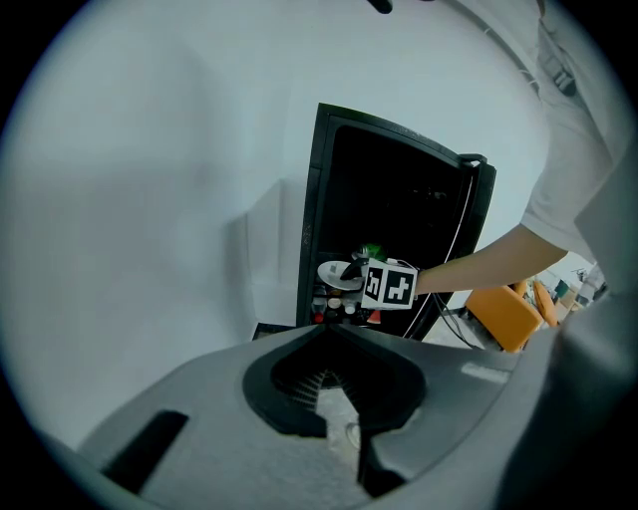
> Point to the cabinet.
[399, 199]
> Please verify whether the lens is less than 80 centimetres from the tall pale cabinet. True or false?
I can't answer that: there isn't a tall pale cabinet in the photo.
